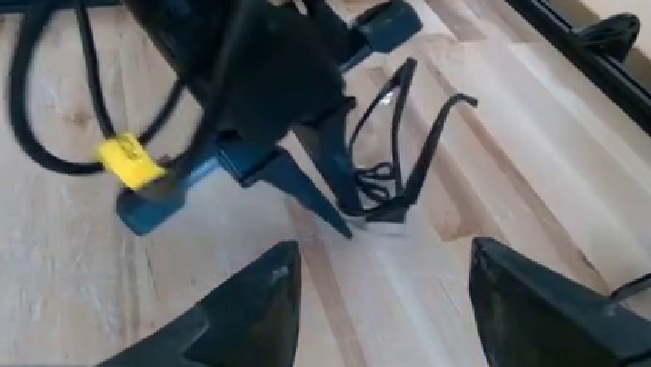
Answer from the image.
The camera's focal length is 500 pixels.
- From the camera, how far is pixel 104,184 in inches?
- about 12.7in
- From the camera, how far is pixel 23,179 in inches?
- about 12.6in
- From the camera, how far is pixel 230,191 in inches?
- about 12.9in
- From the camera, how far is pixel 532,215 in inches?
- about 13.3in
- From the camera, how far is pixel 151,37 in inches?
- about 8.9in
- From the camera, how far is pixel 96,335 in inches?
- about 10.1in
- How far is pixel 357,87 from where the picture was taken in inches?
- about 16.3in
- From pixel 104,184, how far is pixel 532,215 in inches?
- about 11.2in
